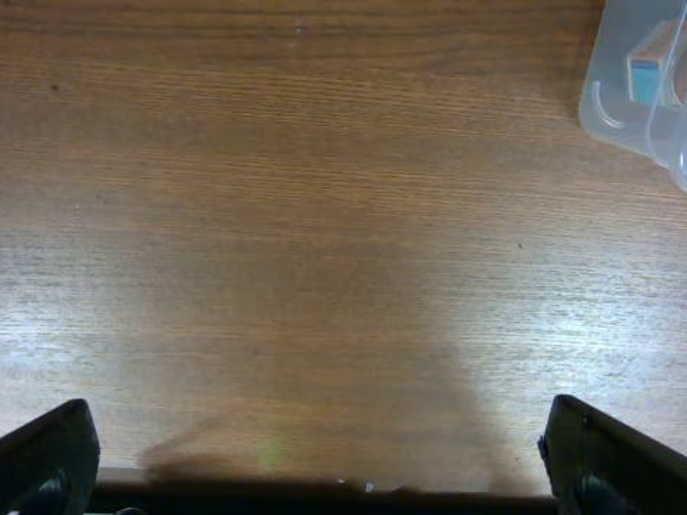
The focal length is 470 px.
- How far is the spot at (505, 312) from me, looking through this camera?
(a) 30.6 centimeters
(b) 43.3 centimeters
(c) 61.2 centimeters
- (a) 30.6 centimeters
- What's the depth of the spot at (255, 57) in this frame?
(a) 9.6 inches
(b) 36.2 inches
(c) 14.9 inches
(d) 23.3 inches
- (a) 9.6 inches
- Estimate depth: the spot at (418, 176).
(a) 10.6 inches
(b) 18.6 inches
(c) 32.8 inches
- (a) 10.6 inches
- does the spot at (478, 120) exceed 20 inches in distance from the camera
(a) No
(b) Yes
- (a) No
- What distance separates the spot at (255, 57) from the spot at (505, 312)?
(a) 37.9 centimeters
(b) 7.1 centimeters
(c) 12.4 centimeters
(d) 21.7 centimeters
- (d) 21.7 centimeters
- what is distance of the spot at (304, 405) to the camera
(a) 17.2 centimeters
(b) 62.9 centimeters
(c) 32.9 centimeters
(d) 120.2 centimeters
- (c) 32.9 centimeters
